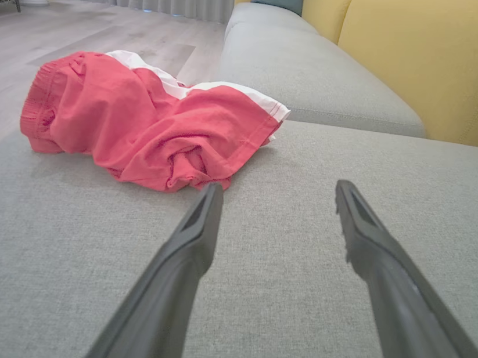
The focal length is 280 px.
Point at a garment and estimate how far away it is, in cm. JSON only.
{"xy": [137, 118], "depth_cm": 29.5}
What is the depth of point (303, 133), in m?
0.442
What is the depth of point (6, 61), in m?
1.390
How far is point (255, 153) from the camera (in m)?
0.360
